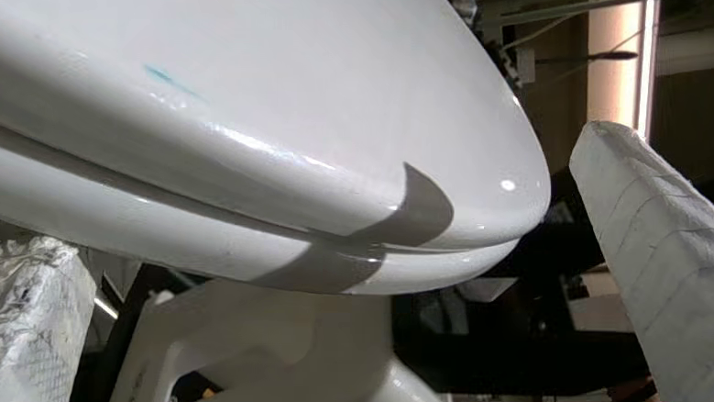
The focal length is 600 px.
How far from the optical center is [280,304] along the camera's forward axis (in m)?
0.414

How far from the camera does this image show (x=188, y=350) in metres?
0.427

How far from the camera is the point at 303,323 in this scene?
407 mm

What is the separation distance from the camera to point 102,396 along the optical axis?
422 mm

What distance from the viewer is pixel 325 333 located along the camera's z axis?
1.144 ft

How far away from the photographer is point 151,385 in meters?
0.410

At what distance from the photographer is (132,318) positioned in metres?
0.465

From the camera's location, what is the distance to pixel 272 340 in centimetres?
41.4

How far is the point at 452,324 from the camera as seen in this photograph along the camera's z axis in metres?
0.333
